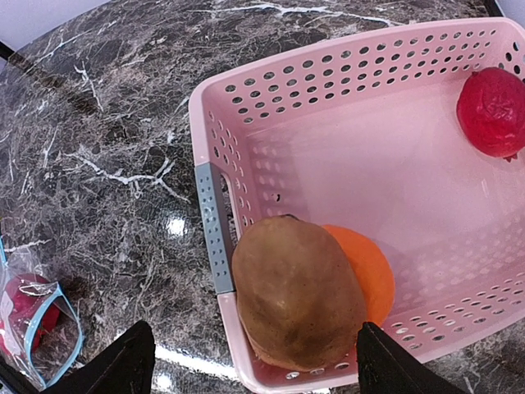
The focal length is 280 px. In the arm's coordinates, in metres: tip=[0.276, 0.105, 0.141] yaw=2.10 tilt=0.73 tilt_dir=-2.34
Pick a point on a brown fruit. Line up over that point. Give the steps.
Brown fruit: at (301, 289)
Spot straight below the gripper: (269, 326)
Offset right in the picture: about 0.015 m
Offset up in the picture: about 0.018 m
Picture right, in the arm's axes = (cos(yaw), sin(yaw)) = (cos(2.10), sin(2.10)) = (-0.505, 0.863)
Picture up, in the arm's axes = (-sin(yaw), cos(yaw)) = (-0.863, -0.505)
Move = offset right * picture right + offset up * picture up = 0.015 * (-0.505, 0.863) + 0.018 * (-0.863, -0.505) = (-0.023, 0.004) m
Goal = tip + move = (0.276, 0.105) + (-0.023, 0.004) = (0.253, 0.109) m
Length of the move = sqrt((-0.023)^2 + 0.004^2) = 0.023 m
Lined up before moving (within 0.02 m)? 0.023 >= 0.02, so no
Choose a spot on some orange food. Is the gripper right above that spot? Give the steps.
Orange food: at (372, 270)
Spot straight below the gripper: (269, 326)
Offset right in the picture: about 0.054 m
Offset up in the picture: about 0.023 m
Picture right, in the arm's axes = (cos(yaw), sin(yaw)) = (cos(2.10), sin(2.10)) = (-0.505, 0.863)
Picture up, in the arm's axes = (-sin(yaw), cos(yaw)) = (-0.863, -0.505)
Move = offset right * picture right + offset up * picture up = 0.054 * (-0.505, 0.863) + 0.023 * (-0.863, -0.505) = (-0.047, 0.035) m
Goal = tip + move = (0.276, 0.105) + (-0.047, 0.035) = (0.229, 0.140) m
Length of the move = sqrt((-0.047)^2 + 0.035^2) = 0.059 m
Lined up (within 0.02 m)? 0.059 >= 0.02, so no
